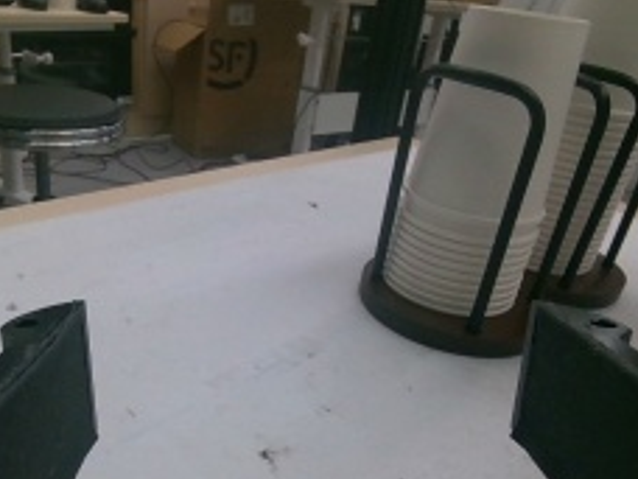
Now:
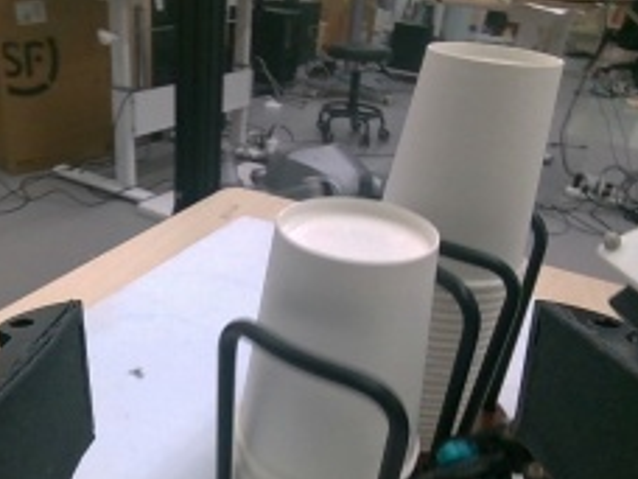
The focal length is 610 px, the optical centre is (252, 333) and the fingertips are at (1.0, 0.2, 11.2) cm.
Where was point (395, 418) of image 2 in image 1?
[536, 118]
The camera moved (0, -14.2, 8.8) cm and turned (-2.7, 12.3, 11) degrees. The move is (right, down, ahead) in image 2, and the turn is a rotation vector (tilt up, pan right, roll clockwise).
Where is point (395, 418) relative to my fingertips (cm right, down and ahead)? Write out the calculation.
In image 1: (536, 118)
Lens distortion: small
Without the rotation = (536, 118) rotated by (2.7, -12.3, -11) degrees = (348, 64)
Parallax in y = 64 − 418 = -354 px
Pixels from centre = 64 − 333 = -269 px
Depth = (focal length × move down − pixels from centre × move ahead) / parallax = (610 × (-14.2) − (-269) × 8.8) / (-354) = (-8662 − (-2367.2)) / (-354) = -6294.8 / (-354) = 17.8 cm
Right of the camera = (x − centre x) × depth / focal length = (395 − 252) × 17.8 / 610 = 4.2 cm
Down from the camera = (y − centre y) × depth / focal length = (418 − 333) × 17.8 / 610 = 2.5 cm
From the fingertips = (right, down, depth) − fingertips = (4.2, 2.5, 17.8) − (1.0, 0.2, 11.2) = (3.2, 2.3, 6.6) cm
Between the fingers? no
